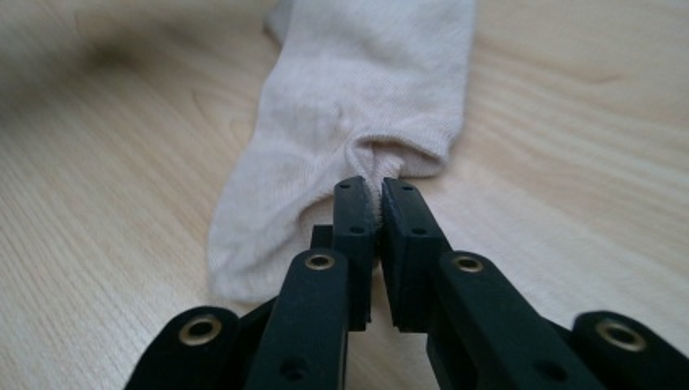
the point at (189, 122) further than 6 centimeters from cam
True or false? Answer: true
